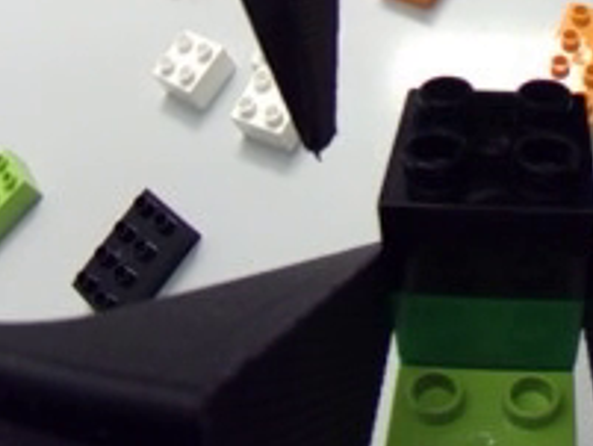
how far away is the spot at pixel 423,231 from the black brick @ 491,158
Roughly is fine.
17 millimetres
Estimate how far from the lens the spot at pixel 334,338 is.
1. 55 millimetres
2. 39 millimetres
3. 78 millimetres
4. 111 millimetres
3
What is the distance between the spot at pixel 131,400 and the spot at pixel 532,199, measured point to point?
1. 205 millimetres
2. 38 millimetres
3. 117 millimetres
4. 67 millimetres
4
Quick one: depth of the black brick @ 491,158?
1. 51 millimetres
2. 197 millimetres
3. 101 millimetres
3
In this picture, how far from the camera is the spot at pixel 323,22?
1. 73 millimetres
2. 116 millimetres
2
